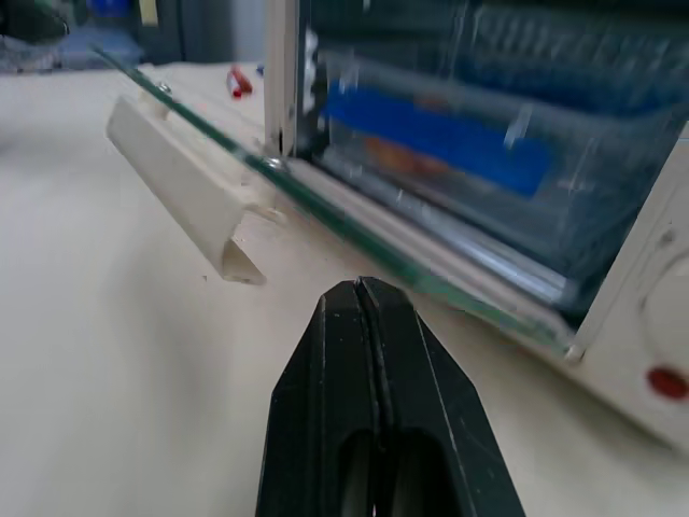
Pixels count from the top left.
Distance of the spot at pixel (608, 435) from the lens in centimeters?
18.1 cm from the camera.
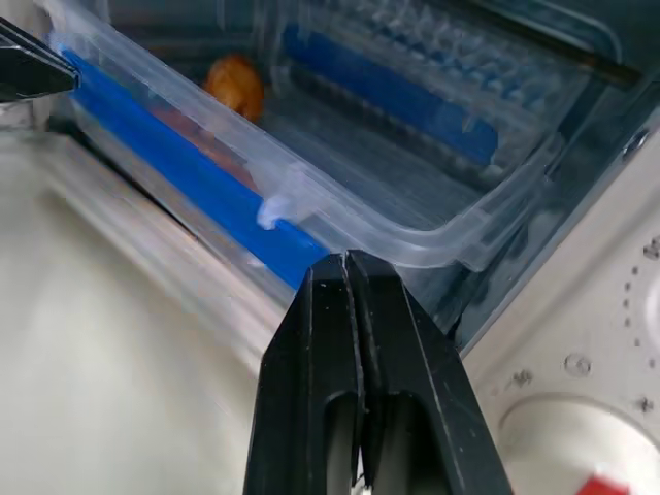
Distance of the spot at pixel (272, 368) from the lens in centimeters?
6.1 cm from the camera.
